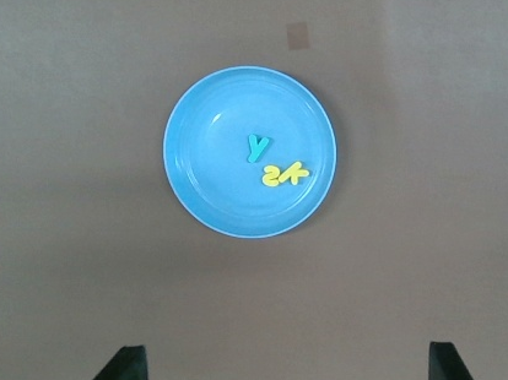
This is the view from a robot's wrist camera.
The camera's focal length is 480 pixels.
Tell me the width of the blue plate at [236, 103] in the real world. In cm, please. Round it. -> 20 cm
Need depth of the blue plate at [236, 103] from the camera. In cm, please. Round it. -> 55 cm
